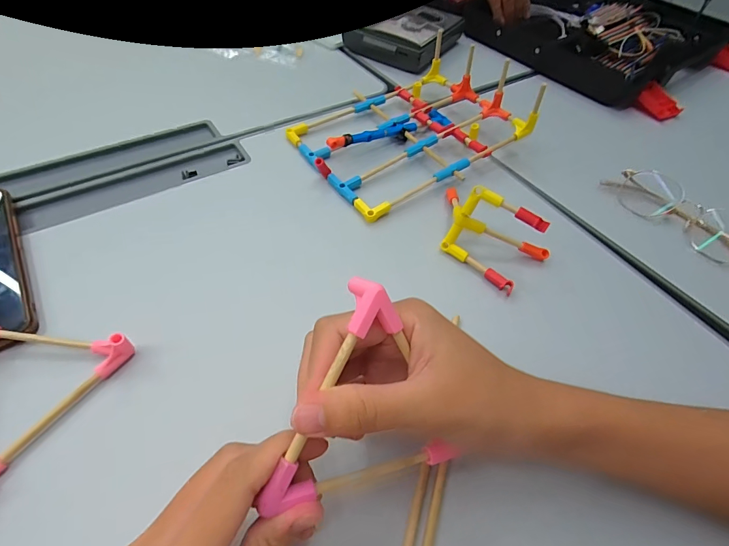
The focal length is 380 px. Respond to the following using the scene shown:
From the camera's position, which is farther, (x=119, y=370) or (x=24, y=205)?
(x=24, y=205)

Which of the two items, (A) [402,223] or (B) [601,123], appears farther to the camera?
(B) [601,123]

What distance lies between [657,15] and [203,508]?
90.8 cm

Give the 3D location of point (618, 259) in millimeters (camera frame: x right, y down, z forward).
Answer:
(227, -12, 343)

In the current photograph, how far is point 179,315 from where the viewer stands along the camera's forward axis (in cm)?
28.7

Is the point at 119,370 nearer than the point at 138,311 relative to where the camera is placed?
Yes

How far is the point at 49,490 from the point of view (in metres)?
0.221

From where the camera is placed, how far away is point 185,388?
266 millimetres

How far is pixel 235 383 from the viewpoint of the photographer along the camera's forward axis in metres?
0.281

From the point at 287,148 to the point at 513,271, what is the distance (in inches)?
10.17

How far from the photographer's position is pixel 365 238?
0.348m

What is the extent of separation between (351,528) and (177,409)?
0.138 meters

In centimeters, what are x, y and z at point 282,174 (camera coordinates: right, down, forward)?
(-8.2, -9.9, 38.4)

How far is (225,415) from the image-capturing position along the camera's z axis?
0.273 meters

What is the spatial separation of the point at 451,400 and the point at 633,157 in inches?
20.94

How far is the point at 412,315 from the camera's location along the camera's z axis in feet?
0.591

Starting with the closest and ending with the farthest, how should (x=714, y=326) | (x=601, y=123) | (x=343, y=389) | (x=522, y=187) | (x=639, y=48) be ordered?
(x=343, y=389)
(x=714, y=326)
(x=522, y=187)
(x=601, y=123)
(x=639, y=48)

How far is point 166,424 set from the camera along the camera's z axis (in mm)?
255

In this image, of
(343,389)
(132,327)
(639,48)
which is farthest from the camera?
(639,48)

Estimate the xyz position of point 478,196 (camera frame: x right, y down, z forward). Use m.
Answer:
(0.091, -0.062, 0.308)

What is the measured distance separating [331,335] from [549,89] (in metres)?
0.558

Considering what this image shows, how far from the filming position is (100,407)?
0.242 meters

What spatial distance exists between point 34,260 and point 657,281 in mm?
507
